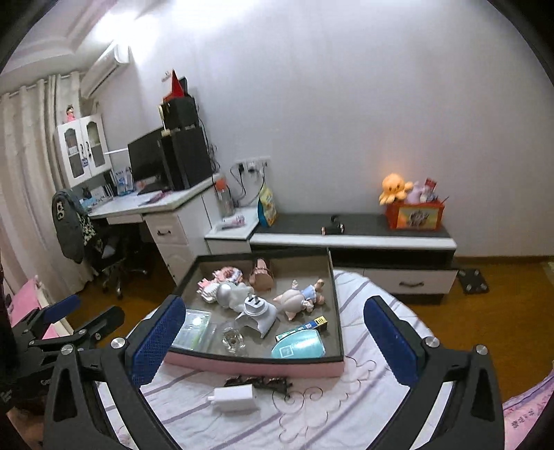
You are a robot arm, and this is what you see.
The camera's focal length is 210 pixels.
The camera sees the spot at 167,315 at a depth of 8.7 cm.
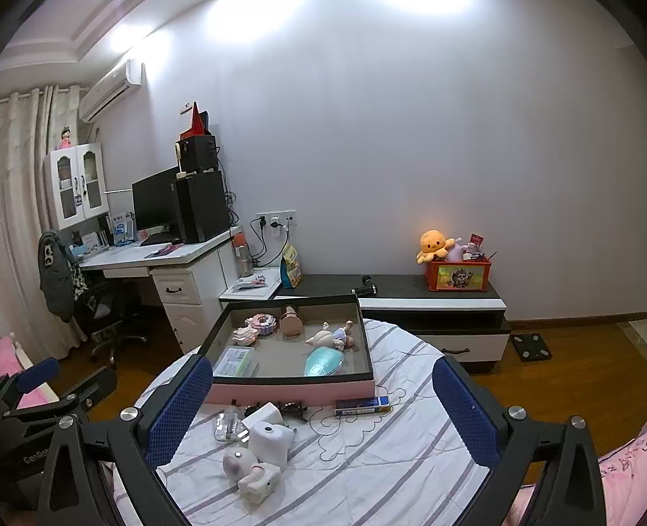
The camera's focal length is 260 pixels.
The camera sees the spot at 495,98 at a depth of 101.1 cm.
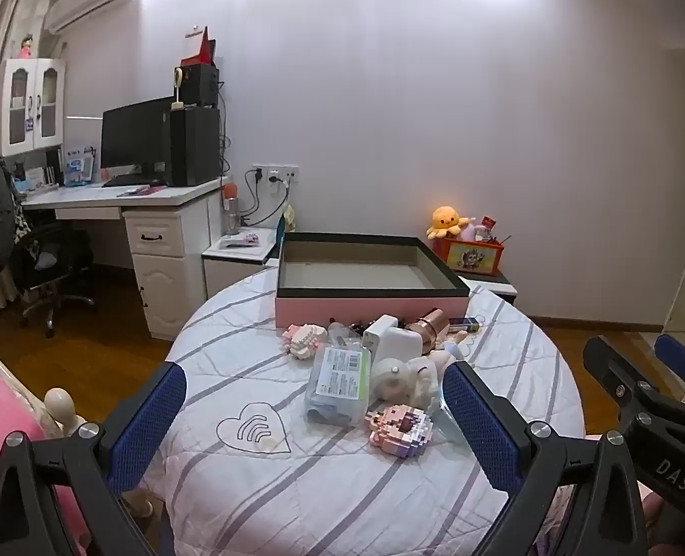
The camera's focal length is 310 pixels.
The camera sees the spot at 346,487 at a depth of 21.1 cm.
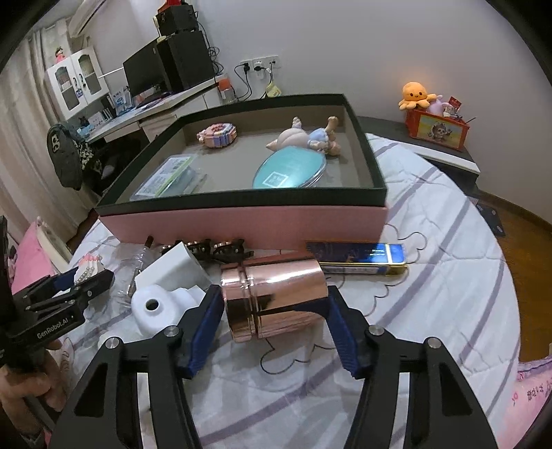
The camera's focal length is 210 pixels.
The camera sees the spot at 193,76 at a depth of 89.2 cm.
